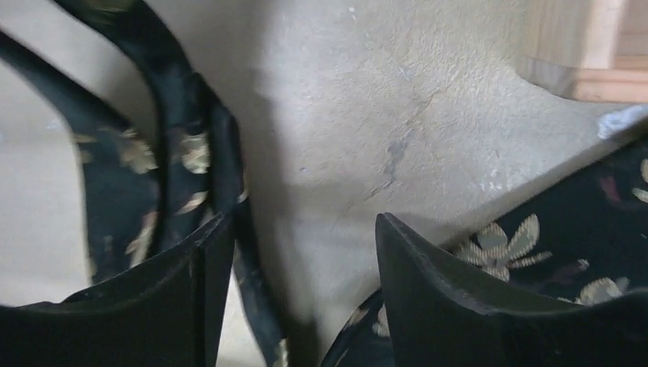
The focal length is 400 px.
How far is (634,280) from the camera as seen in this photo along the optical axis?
143 mm

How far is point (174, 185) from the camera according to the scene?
155 millimetres

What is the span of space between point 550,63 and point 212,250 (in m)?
0.099

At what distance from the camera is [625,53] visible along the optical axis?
12.0 centimetres

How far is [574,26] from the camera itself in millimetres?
86

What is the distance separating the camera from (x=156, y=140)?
6.26 inches

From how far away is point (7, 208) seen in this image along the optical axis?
0.199 m

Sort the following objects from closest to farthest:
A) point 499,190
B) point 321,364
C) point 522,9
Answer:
point 522,9
point 499,190
point 321,364

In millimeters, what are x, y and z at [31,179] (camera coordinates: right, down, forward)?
(-143, -2, 189)

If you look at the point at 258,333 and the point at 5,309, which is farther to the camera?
the point at 258,333

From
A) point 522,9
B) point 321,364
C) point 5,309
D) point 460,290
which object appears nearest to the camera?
point 5,309

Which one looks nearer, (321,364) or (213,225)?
(213,225)

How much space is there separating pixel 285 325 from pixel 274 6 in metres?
0.136

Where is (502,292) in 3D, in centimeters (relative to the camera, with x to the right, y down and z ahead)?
(3.3, 2.0, 7.6)

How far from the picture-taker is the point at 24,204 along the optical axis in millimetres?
195

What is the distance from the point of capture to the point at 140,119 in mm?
165

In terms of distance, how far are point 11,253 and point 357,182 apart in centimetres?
19.5

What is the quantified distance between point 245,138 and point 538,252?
0.117 m

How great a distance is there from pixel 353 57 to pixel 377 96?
1.6 cm

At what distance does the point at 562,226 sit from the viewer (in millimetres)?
142

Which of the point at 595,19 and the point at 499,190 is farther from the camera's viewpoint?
the point at 499,190

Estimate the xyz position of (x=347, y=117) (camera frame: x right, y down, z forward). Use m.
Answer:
(0.008, -0.024, 0.148)

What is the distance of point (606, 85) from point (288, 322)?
153 millimetres
